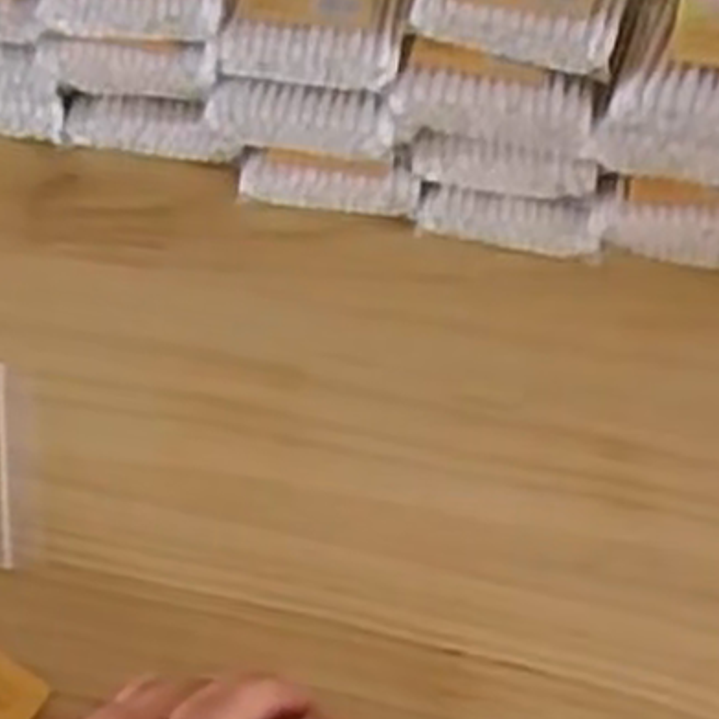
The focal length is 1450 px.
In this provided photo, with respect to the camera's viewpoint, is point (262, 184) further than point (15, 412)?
Yes

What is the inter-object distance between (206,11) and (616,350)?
0.539 ft

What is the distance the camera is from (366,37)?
438 mm

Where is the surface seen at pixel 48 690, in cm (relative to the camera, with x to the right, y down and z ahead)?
(-8.6, 9.2, 39.5)

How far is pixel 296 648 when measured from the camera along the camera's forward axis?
412 mm

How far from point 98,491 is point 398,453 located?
91 mm

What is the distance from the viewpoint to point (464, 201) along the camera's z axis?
18.60 inches

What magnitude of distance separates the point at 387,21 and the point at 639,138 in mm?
80

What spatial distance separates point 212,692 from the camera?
368mm

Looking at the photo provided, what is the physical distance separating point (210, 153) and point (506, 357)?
0.118m

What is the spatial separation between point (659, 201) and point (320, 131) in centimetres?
10.6

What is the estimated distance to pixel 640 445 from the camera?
45.6 centimetres

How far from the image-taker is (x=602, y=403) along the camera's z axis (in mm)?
462

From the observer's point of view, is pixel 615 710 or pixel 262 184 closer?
pixel 615 710

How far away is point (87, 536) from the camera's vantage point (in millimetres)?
420

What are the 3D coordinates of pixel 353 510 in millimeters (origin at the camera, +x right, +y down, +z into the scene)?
(-2, 45, 435)

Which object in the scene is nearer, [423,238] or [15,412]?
[15,412]

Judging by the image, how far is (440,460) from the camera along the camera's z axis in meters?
0.445

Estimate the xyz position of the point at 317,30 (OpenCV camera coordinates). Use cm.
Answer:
(-1.3, -9.6, 43.7)

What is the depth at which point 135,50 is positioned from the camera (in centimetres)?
44.5

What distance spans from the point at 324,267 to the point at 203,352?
0.049m
